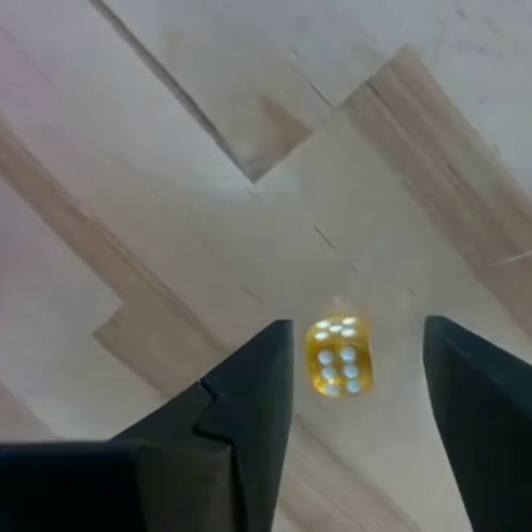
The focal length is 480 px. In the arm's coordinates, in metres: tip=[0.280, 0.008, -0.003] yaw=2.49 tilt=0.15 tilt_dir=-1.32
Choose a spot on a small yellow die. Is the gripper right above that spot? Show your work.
Small yellow die: at (340, 355)
Where the gripper would land: (368, 346)
Offset right in the image ~ -0.006 m
Offset up in the image ~ -0.002 m
Image right, in the arm's axes = (cos(yaw), sin(yaw)) = (cos(2.49), sin(2.49)) = (-0.795, 0.606)
Image up, in the arm's axes = (-sin(yaw), cos(yaw)) = (-0.606, -0.795)
Move = offset right * image right + offset up * image up = -0.006 * (-0.795, 0.606) + (-0.002) * (-0.606, -0.795) = (0.006, -0.002) m
Target = tip + move = (0.280, 0.008) + (0.006, -0.002) = (0.286, 0.006) m
Length of the move = sqrt(0.006**2 + (-0.002)**2) = 0.006 m
Lined up (within 0.02 m)? 0.006 < 0.02, so yes
